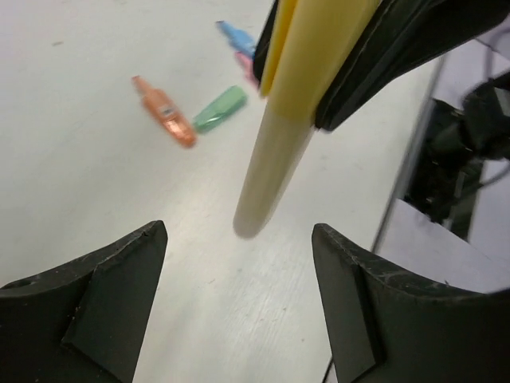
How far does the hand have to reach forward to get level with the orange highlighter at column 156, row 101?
25.1 cm
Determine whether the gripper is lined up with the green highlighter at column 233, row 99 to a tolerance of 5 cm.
no
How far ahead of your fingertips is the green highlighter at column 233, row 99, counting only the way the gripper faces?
28.2 cm
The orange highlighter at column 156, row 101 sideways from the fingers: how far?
left 11.1 cm
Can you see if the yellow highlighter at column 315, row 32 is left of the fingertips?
no
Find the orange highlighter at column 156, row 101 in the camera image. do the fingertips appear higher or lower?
lower
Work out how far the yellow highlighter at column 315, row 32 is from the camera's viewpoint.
6.3 cm
